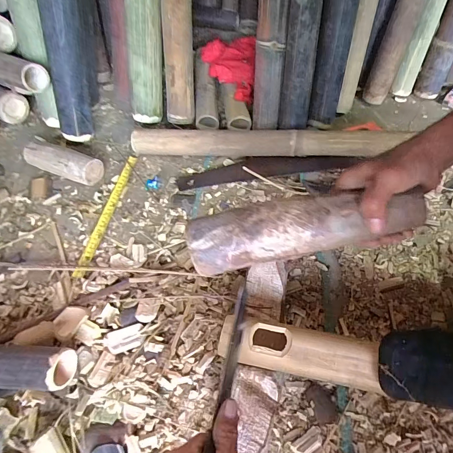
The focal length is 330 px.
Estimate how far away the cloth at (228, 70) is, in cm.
81.6
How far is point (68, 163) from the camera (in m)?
0.664
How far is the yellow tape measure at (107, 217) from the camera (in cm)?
66.5
